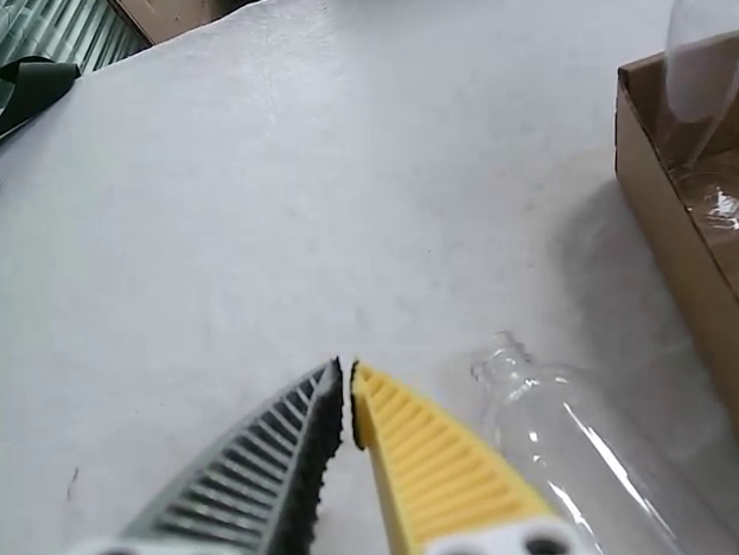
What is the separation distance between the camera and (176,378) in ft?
0.815

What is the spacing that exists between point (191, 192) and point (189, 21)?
4.910 ft

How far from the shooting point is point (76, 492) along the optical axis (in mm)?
230

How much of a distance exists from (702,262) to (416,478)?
4.13 inches

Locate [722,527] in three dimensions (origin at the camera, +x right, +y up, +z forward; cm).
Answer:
(9.7, -6.9, 14.6)

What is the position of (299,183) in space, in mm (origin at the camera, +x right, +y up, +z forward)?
(-39, 52, 295)

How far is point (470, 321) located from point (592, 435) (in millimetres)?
60

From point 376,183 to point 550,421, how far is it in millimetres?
147

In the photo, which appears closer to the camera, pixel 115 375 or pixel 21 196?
pixel 115 375

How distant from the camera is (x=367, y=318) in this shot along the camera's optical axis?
0.227 meters

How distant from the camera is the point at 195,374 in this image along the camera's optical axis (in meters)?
0.246

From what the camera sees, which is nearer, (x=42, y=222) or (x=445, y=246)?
(x=445, y=246)

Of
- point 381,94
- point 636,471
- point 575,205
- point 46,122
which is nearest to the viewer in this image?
point 636,471

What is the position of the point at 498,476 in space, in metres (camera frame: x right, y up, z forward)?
(0.023, -0.035, 0.095)

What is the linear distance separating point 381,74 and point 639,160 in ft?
0.588

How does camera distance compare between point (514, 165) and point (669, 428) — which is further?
point (514, 165)

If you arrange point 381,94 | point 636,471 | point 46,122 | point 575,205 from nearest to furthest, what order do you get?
point 636,471
point 575,205
point 381,94
point 46,122

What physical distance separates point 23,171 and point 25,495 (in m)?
0.286

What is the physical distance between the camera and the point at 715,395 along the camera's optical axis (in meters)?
0.165

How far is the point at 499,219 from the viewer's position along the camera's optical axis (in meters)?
0.231

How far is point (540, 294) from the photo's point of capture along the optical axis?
204mm

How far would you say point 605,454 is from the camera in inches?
6.46

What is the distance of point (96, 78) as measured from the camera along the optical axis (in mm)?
472
